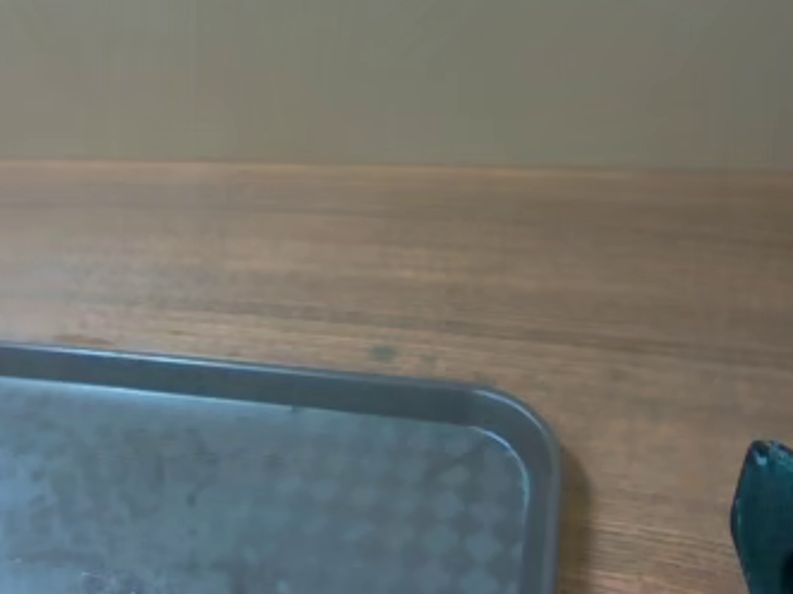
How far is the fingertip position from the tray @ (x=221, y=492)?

approx. 276 mm

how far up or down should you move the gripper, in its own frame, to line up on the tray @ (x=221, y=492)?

194 mm down

